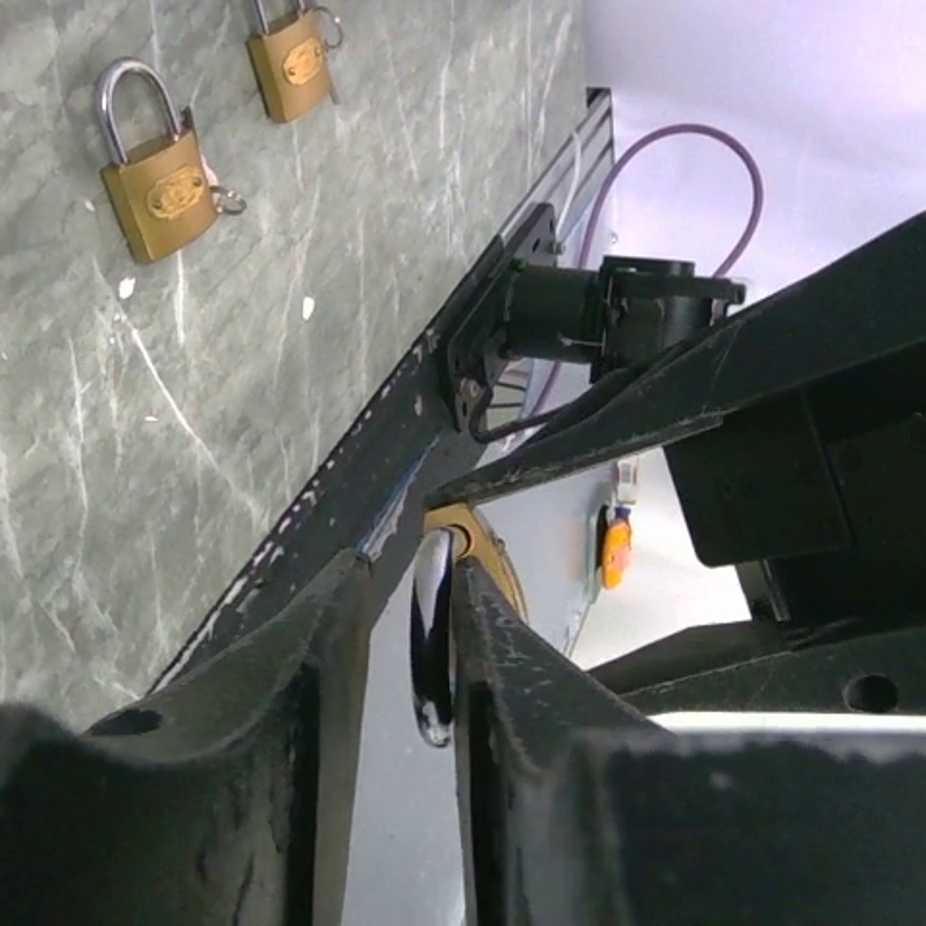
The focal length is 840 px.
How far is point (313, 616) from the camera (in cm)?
10.9
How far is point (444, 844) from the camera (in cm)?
66.5
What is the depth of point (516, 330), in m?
0.56
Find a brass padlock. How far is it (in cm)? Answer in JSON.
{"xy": [164, 193], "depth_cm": 26.6}
